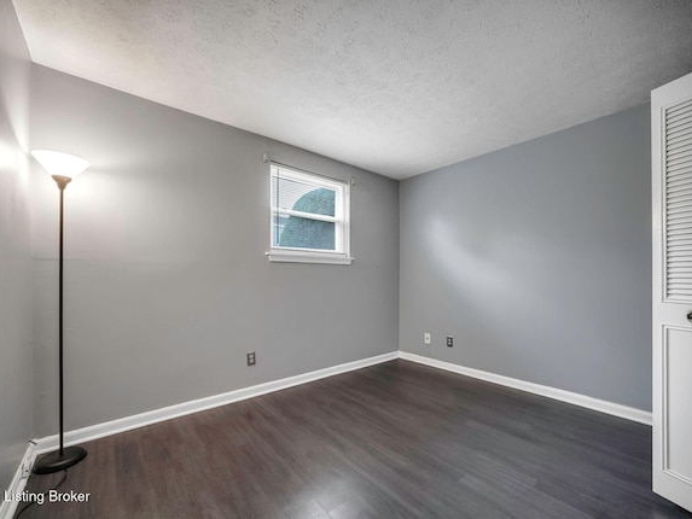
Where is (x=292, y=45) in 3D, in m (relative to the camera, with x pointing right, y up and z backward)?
(-0.31, 1.26, -1.72)

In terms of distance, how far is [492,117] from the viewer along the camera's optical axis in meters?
2.55

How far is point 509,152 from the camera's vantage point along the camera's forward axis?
3.11m

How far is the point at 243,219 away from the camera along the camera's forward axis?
271 cm

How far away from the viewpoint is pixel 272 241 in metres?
2.93

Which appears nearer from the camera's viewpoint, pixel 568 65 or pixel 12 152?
pixel 12 152

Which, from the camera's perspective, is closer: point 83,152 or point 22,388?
point 22,388

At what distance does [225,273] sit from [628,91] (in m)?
3.45

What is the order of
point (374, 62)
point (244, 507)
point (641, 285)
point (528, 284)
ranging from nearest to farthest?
point (244, 507) < point (374, 62) < point (641, 285) < point (528, 284)

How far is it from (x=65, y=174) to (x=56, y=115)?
61 cm

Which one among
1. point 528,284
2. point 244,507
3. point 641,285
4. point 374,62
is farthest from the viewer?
point 528,284

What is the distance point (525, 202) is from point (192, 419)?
359 cm

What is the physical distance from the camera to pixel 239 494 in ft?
4.99

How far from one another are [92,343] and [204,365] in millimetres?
785

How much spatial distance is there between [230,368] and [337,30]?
262cm

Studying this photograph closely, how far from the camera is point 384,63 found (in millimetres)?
1877

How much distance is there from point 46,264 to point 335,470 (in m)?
2.21

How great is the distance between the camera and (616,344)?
8.07ft

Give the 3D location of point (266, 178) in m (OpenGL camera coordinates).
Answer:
(-0.78, 0.80, -2.88)

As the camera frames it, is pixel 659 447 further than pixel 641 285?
No

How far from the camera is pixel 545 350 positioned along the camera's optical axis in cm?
282

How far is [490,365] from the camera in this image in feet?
10.4

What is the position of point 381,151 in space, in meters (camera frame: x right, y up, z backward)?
(0.38, 1.18, -3.22)
